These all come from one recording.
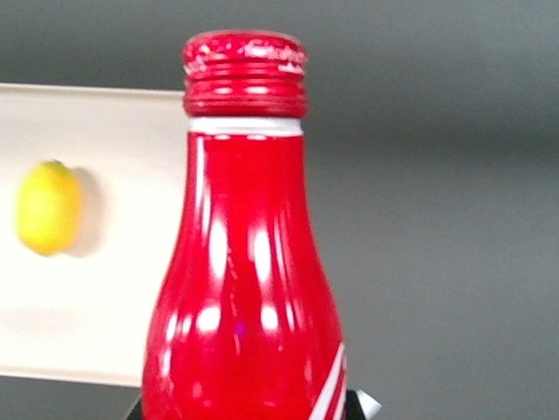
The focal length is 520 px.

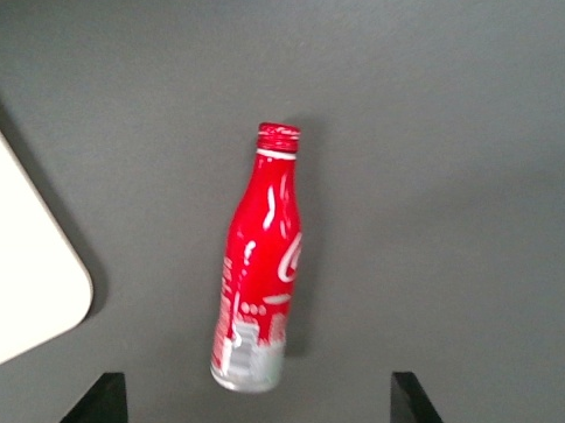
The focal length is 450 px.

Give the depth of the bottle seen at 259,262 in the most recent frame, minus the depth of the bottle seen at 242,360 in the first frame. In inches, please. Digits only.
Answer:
7.1
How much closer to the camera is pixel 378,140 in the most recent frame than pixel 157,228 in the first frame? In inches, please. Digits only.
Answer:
5.4
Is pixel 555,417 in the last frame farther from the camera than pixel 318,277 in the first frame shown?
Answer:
Yes
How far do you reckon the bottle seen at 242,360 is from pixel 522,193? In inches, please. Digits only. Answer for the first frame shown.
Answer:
16.4
